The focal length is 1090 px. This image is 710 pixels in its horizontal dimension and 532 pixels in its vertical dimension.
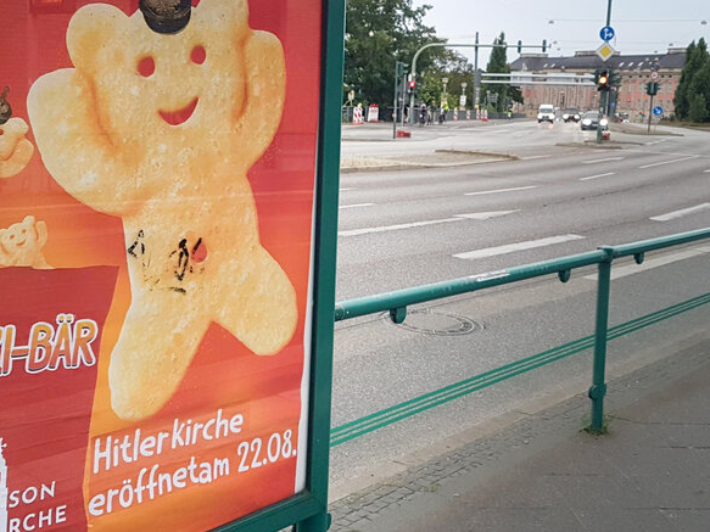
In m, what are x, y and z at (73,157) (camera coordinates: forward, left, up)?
(2.36, 0.61, 0.23)

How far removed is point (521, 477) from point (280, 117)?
8.70ft

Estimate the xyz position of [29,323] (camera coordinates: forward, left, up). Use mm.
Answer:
(2311, 686, -121)

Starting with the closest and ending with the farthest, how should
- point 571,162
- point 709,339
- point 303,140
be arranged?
point 303,140 → point 709,339 → point 571,162

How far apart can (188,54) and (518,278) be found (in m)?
2.57

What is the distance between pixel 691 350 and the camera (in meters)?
7.37

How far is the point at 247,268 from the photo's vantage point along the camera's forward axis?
283cm

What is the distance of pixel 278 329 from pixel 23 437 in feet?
2.66

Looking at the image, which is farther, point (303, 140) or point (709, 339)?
point (709, 339)

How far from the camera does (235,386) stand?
2.85m

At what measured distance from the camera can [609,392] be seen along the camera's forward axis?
19.8ft

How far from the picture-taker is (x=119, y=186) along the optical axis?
2.46m

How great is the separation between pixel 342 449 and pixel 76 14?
2.41 m

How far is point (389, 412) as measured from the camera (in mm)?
4420

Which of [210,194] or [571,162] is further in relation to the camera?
[571,162]

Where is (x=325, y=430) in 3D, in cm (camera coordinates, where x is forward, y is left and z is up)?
(317, 9, -48)

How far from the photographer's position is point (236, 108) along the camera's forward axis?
8.90 ft

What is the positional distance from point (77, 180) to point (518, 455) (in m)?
3.39

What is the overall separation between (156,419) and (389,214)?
1460cm

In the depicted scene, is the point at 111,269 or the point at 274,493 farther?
the point at 274,493

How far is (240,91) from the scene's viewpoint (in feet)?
8.92

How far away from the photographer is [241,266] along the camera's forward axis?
281 centimetres

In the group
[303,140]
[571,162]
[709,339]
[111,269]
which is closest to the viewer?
[111,269]
